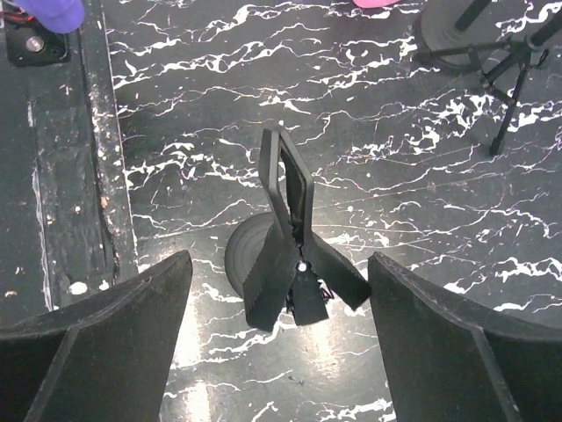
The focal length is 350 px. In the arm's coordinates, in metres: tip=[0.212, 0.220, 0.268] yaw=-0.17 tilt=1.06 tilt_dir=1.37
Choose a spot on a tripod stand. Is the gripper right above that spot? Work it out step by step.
Tripod stand: at (520, 50)
Where the gripper would land: (278, 260)
Error right in the picture ≈ 0.274 m
Error up in the picture ≈ 0.241 m
Picture right, in the arm's axes = (cos(yaw), sin(yaw)) = (cos(-0.17), sin(-0.17)) = (0.986, -0.169)
Picture up, in the arm's axes = (-sin(yaw), cos(yaw)) = (0.169, 0.986)
Move = error right * picture right + error up * picture up = 0.274 * (0.986, -0.169) + 0.241 * (0.169, 0.986) = (0.311, 0.191) m
Goal = tip + move = (0.212, 0.220) + (0.311, 0.191) = (0.523, 0.411) m
Distance to move = sqrt(0.311^2 + 0.191^2) = 0.365 m
Lined up (within 0.02 m)? 0.365 >= 0.02, so no
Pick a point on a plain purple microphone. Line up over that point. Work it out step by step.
Plain purple microphone: at (61, 17)
Where the gripper would land: (278, 260)
Error right in the picture ≈ -0.116 m
Error up in the picture ≈ 0.129 m
Picture right, in the arm's axes = (cos(yaw), sin(yaw)) = (cos(-0.17), sin(-0.17)) = (0.986, -0.169)
Picture up, in the arm's axes = (-sin(yaw), cos(yaw)) = (0.169, 0.986)
Move = error right * picture right + error up * picture up = -0.116 * (0.986, -0.169) + 0.129 * (0.169, 0.986) = (-0.093, 0.147) m
Goal = tip + move = (0.212, 0.220) + (-0.093, 0.147) = (0.119, 0.367) m
Distance to move = sqrt((-0.093)^2 + 0.147^2) = 0.174 m
Lined up before the move (within 0.02 m)? 0.174 >= 0.02, so no
